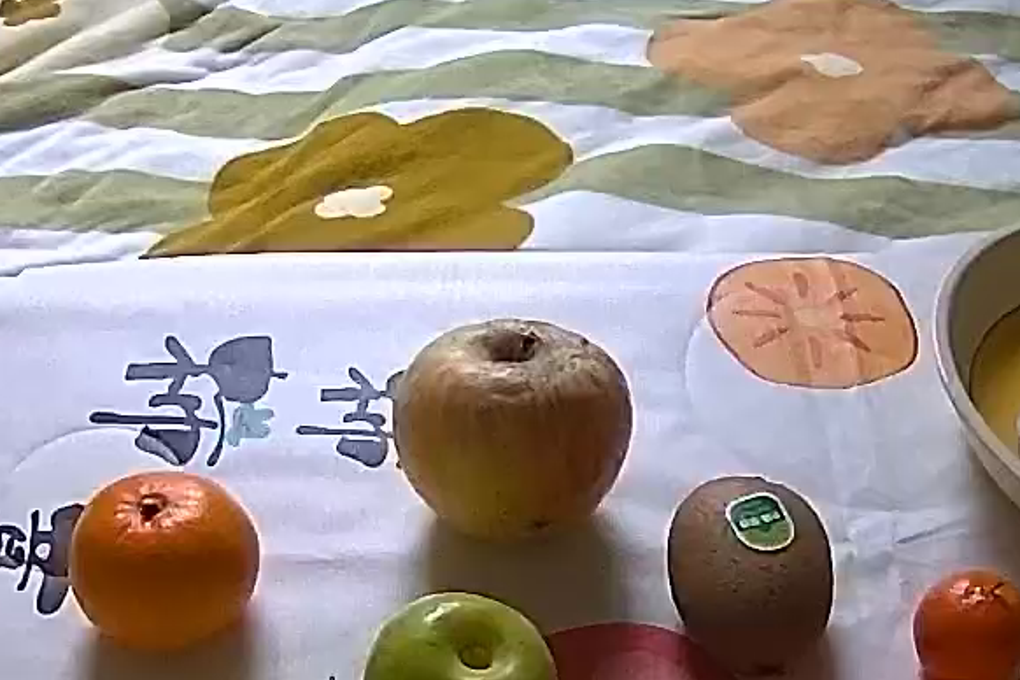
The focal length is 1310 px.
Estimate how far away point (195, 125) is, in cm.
98.3
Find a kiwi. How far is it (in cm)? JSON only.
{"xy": [747, 551], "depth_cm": 37.1}
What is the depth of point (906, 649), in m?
0.39
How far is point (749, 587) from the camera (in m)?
0.37
